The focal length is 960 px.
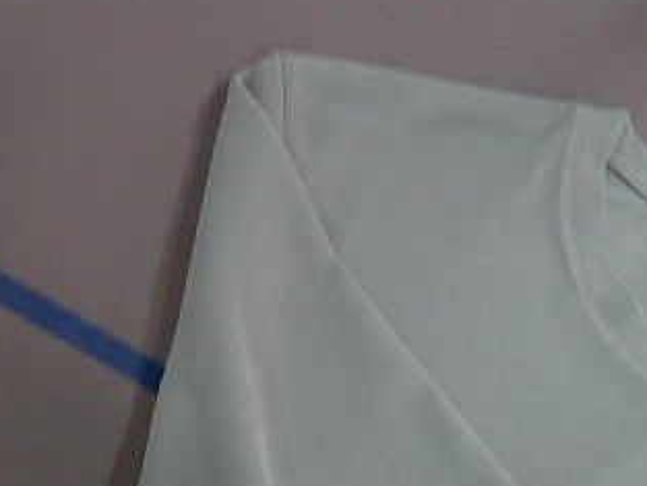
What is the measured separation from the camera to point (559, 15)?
1.495 feet

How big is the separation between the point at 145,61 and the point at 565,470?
0.730ft

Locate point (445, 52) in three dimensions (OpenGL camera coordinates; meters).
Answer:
(0.051, 0.080, -0.420)

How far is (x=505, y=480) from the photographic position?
35.9cm

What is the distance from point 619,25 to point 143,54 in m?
0.23

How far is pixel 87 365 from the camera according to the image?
311mm

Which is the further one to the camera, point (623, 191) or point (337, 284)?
point (623, 191)

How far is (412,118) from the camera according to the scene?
0.40 metres

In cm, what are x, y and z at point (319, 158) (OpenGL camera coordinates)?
(-0.2, 3.3, -37.6)

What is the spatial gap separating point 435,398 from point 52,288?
14.6 centimetres

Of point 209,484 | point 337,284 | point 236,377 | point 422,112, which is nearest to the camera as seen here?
point 209,484

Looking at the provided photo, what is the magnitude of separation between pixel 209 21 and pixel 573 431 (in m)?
0.21

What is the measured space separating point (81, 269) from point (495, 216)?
173 mm

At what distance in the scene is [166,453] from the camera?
309mm

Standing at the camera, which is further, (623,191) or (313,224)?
(623,191)

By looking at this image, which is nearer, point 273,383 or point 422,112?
point 273,383

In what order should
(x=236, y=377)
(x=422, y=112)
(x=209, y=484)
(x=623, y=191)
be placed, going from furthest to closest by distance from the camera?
(x=623, y=191) → (x=422, y=112) → (x=236, y=377) → (x=209, y=484)

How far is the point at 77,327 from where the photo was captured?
31.3cm

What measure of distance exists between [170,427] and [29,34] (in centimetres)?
14.9

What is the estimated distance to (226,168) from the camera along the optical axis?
35.7 cm

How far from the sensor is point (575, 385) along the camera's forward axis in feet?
1.28

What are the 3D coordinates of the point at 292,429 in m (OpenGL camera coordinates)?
(-0.011, -0.065, -0.333)

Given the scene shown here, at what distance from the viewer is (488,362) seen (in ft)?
1.23
